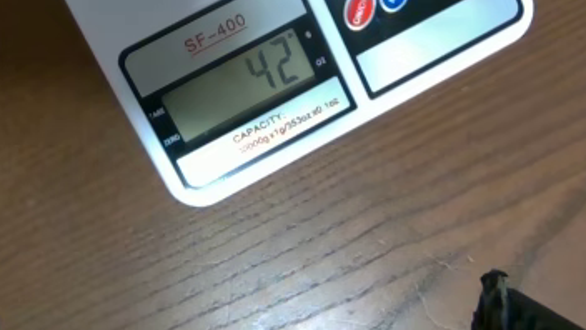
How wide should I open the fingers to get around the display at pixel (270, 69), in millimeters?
Around 19 mm
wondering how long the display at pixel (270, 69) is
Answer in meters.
Around 0.052 m
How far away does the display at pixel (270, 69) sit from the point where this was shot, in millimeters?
Around 191 mm
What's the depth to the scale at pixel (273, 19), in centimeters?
Around 18.9 cm
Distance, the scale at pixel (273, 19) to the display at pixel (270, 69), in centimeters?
Around 1.7 cm
